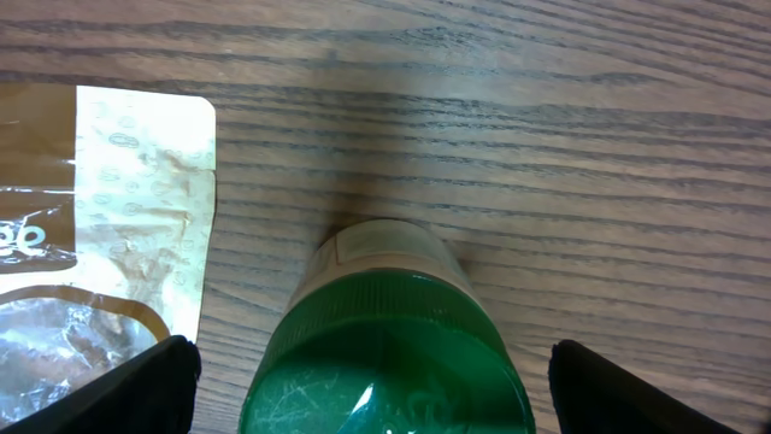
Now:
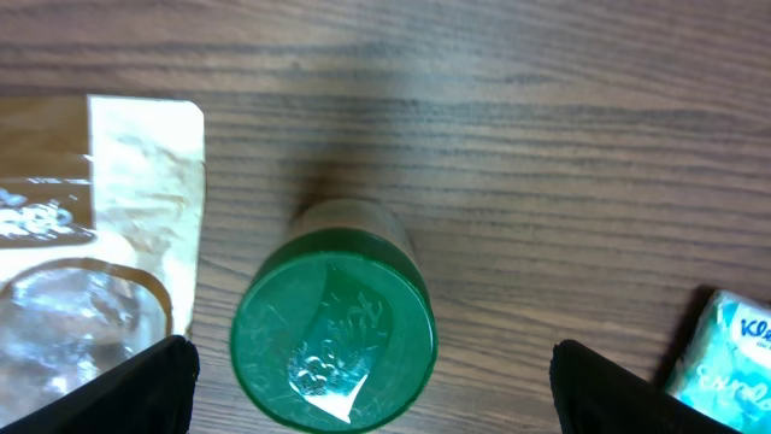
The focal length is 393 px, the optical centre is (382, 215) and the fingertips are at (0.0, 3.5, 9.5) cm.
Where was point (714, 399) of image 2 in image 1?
out of view
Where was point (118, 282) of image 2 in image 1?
[104, 315]
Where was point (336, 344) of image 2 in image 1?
out of view
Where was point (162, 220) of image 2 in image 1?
[160, 239]
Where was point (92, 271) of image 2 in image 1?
[70, 302]
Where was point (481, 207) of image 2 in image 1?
[551, 236]
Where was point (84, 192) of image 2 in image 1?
[64, 205]
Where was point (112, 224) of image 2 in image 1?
[97, 245]
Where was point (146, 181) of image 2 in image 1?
[142, 192]
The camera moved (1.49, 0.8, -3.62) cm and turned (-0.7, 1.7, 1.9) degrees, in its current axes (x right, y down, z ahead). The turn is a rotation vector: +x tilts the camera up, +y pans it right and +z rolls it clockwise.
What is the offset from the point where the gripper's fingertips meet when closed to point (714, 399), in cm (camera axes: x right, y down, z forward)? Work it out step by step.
Match in image 1: out of view, so can't triangulate
Depth ~ 19.8 cm
Right of the camera ~ 17.0 cm
Down from the camera ~ 9.4 cm
From the fingertips = (right, down, depth) - fingertips = (17.0, 9.4, 19.8) - (0.0, 3.5, 9.5) = (17.0, 5.9, 10.3) cm
Would closing now pinch that exact spot? no
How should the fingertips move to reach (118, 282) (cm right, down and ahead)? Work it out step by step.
Match in image 1: (104, 315)
Lens distortion: small
With the camera's turn undone = (104, 315) rotated by (0.7, -1.7, -1.9) degrees = (91, 322)
Shift in y = 322 - 282 = 40 px
Pixels from centre = 322 - 215 = 107 px
Depth = (focal length * move down - pixels from centre * move ahead) / shift = (393 * 0.8 - 107 * (-3.62)) / 40 = (314.4 - (-387.34)) / 40 = 701.74 / 40 = 17.5 cm
Right of the camera = (x - centre x) * depth / focal length = (118 - 382) * 17.5 / 393 = -11.8 cm
Down from the camera = (y - centre y) * depth / focal length = (282 - 215) * 17.5 / 393 = 3.0 cm
From the fingertips = (right, down, depth) - fingertips = (-11.8, 3.0, 17.5) - (0.0, 3.5, 9.5) = (-11.8, -0.5, 8.0) cm
Would closing now pinch that exact spot? no
